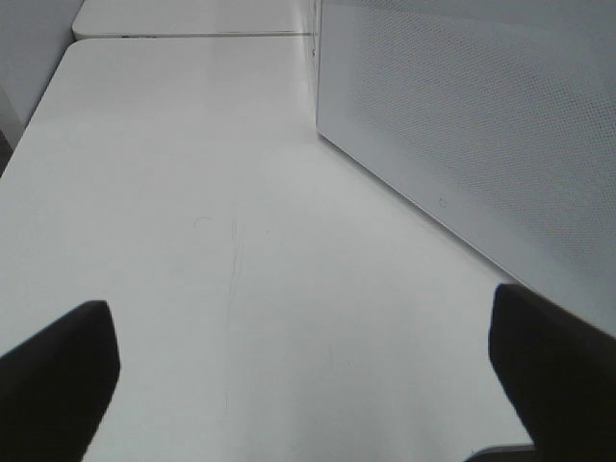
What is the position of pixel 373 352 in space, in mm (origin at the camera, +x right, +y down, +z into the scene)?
(54, 113, 378)

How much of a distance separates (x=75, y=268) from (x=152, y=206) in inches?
3.58

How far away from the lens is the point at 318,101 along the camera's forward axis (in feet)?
1.664

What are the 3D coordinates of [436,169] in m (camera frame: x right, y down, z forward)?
(0.115, -0.035, 0.419)

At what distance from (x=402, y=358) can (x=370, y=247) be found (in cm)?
10.9

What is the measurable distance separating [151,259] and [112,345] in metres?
0.333

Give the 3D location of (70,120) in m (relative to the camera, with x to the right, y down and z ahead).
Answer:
(-0.279, -0.106, 0.568)

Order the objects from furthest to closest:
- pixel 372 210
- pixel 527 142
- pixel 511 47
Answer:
pixel 372 210, pixel 527 142, pixel 511 47

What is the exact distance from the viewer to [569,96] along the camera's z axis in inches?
11.60

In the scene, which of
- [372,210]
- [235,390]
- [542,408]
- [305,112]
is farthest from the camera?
[305,112]

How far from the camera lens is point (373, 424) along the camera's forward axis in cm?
34.3

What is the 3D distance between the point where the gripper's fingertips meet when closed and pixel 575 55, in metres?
0.255

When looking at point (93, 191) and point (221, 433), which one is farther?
point (93, 191)

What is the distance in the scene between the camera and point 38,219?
469 mm

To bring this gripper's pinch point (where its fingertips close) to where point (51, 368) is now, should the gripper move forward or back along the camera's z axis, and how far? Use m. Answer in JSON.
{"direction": "back", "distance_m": 0.028}

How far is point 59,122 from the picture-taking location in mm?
567

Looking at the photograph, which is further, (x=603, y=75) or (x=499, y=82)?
(x=499, y=82)

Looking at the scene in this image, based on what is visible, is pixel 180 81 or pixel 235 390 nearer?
pixel 235 390

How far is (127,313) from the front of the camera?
403 mm

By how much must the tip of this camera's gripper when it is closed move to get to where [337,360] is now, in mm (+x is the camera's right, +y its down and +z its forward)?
(25, 86, 253)

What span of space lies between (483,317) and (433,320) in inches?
1.65

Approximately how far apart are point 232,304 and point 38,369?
0.323 metres

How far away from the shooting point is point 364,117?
0.459m

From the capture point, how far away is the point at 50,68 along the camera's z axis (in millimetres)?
634

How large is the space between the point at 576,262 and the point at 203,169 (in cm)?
35.8

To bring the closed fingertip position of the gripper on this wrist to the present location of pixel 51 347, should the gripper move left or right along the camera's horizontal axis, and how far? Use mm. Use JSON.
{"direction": "left", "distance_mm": 50}

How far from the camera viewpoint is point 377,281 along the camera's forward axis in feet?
1.381
